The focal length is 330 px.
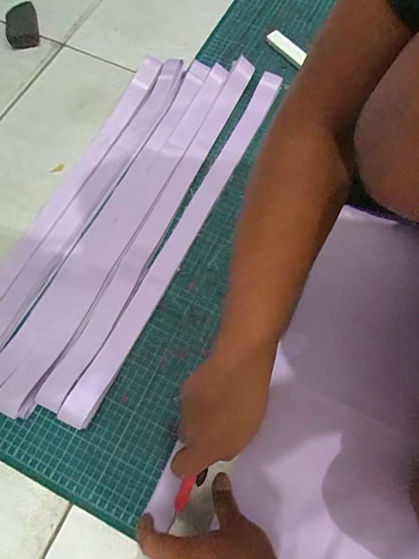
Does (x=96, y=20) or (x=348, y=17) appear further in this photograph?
(x=96, y=20)

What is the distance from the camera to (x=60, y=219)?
0.46 meters

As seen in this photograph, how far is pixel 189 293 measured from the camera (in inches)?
17.06

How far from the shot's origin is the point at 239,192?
0.48m

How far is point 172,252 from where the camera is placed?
0.44 m

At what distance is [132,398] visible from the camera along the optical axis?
0.39 meters

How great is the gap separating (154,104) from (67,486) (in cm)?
53.9

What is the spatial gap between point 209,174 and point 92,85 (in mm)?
258

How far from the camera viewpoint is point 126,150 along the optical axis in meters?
0.50

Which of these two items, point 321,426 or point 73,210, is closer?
point 321,426

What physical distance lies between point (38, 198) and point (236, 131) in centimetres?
31.2

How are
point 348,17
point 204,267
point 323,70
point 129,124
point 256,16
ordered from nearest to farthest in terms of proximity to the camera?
1. point 348,17
2. point 323,70
3. point 204,267
4. point 129,124
5. point 256,16

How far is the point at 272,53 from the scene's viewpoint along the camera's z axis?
1.824 feet

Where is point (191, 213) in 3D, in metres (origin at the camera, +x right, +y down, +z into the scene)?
(-0.026, -0.093, 0.463)

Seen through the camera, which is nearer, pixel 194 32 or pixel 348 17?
pixel 348 17

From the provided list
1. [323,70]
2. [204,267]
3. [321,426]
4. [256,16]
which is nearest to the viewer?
[323,70]

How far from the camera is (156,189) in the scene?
0.48 meters

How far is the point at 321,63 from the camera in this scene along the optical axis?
0.784ft

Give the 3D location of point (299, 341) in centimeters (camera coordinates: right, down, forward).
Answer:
(11.2, 7.7, 40.8)

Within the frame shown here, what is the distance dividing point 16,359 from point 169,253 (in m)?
0.22

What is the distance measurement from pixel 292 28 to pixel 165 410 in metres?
0.67

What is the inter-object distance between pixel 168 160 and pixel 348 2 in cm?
31.9

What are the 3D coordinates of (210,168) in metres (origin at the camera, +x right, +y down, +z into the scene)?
(0.002, -0.165, 0.486)
